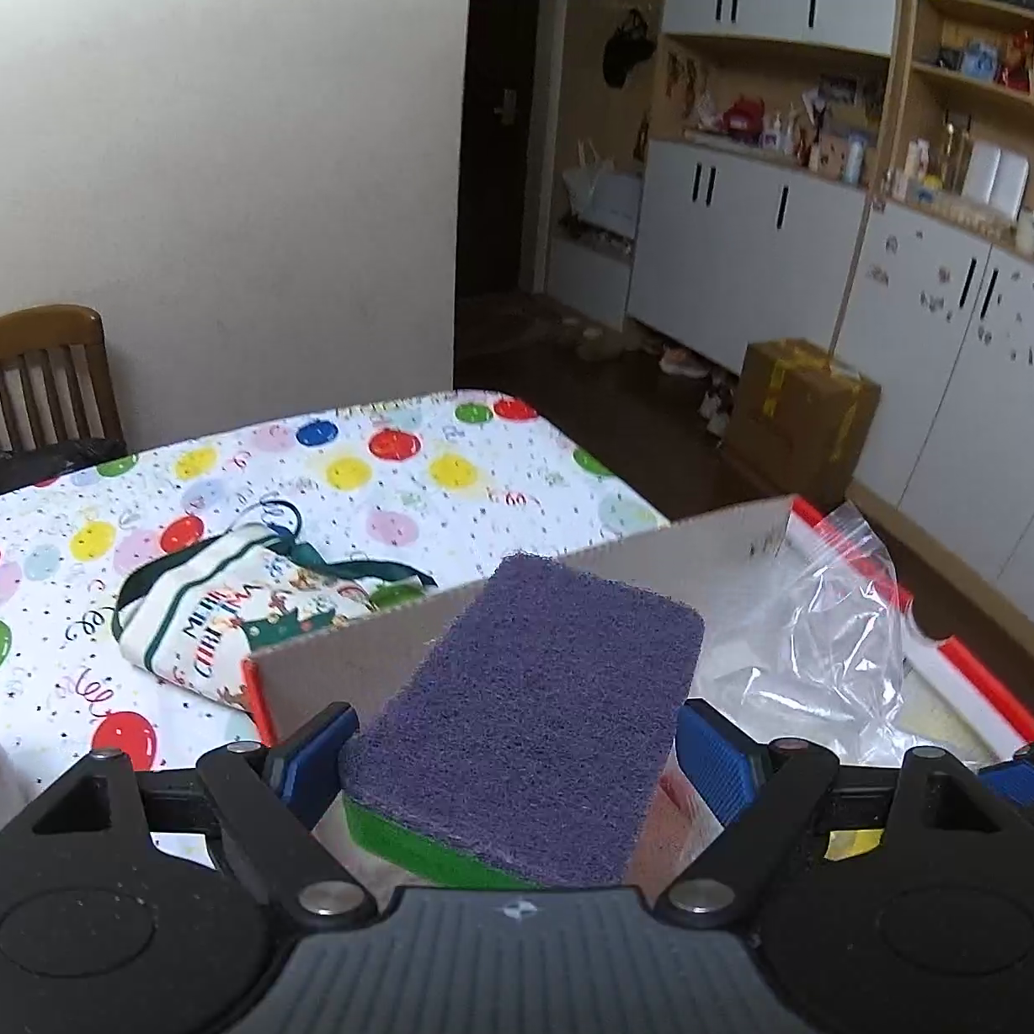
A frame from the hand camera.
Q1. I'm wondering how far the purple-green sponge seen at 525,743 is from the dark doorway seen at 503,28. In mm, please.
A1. roughly 3184 millimeters

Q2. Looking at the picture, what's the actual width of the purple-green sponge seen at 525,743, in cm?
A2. roughly 6 centimeters

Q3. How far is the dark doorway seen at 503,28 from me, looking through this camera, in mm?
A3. roughly 2124 millimeters

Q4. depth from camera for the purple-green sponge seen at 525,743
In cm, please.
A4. roughly 14 centimeters

